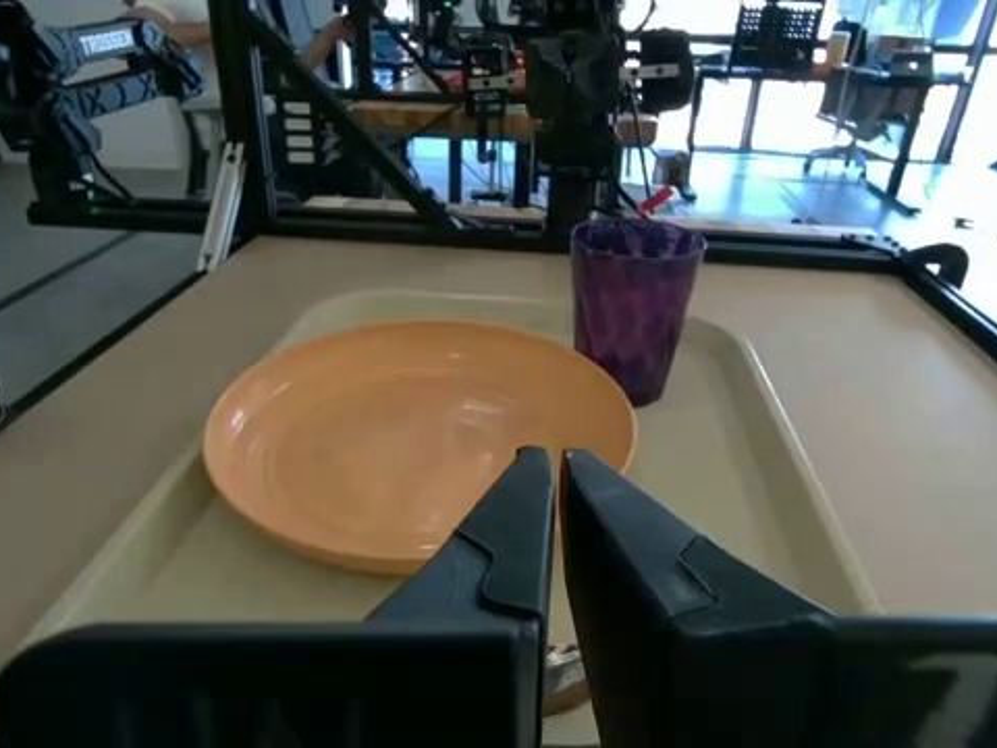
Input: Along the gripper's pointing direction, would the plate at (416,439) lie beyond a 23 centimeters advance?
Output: Yep
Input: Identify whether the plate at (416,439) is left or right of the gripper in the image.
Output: Left
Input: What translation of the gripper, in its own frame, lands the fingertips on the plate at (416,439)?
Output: Left 7.1 centimeters, down 14.0 centimeters, forward 30.4 centimeters
